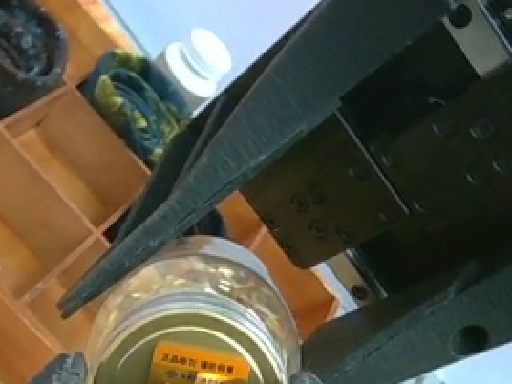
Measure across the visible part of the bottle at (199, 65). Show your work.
Real span ≈ 4.8 cm
Edges: (176, 83), (224, 47)
Span in pixels = √((224 - 176)² + (83 - 47)²) = 60 px
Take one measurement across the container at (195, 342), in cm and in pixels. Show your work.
Real span ≈ 3.9 cm
Edges: (89, 364), (294, 373)
Span in pixels = √((294 - 89)² + (373 - 364)²) = 205 px
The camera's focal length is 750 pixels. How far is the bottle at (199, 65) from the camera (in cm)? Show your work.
Depth = focal length × real span / span in pixels = 750 × 4.8 / 60 = 60.0 cm
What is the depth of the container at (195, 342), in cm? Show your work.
Depth = focal length × real span / span in pixels = 750 × 3.9 / 205 = 14.3 cm
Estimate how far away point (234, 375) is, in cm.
13.9
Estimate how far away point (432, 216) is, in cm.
20.2
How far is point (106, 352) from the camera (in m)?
0.139
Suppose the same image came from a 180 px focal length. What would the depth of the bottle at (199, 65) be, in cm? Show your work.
Depth = focal length × real span / span in pixels = 180 × 4.8 / 60 = 14.4 cm
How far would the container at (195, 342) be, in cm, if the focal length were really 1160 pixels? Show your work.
Depth = focal length × real span / span in pixels = 1160 × 3.9 / 205 = 22.1 cm
